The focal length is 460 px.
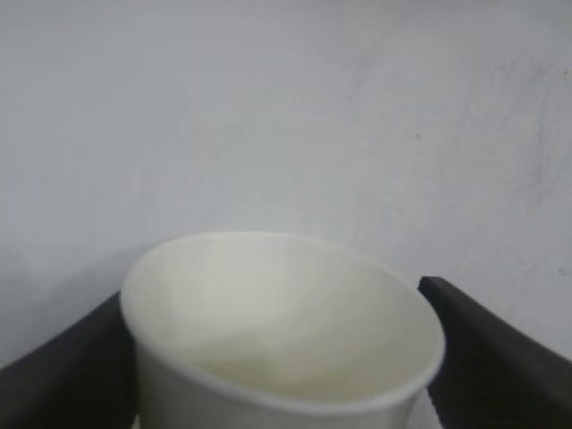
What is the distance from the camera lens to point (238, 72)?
12.2 centimetres

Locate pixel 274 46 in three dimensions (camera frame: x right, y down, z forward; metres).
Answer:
(-0.004, -0.041, 0.121)

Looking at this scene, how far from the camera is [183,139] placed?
126mm

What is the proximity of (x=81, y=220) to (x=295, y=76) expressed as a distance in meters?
0.072

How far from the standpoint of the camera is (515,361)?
8.0cm

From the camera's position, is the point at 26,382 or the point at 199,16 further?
the point at 199,16

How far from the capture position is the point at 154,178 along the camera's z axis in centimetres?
12.8

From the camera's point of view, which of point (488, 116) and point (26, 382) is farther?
point (488, 116)

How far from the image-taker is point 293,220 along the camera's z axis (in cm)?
12.8

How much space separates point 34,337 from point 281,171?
88 mm

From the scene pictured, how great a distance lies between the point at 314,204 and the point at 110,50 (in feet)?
0.224

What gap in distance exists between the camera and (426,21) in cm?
11.7

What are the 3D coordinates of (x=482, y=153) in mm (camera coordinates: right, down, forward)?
(50, -13, 121)

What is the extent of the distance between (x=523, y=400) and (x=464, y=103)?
74mm

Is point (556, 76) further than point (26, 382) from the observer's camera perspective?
Yes

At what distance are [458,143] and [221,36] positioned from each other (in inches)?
2.68

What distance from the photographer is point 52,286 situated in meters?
0.135

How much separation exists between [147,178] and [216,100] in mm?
29

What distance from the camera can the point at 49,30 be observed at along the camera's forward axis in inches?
4.91

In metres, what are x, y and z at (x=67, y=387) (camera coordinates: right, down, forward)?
(-0.036, 0.030, 0.075)

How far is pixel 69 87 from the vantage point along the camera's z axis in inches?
4.98
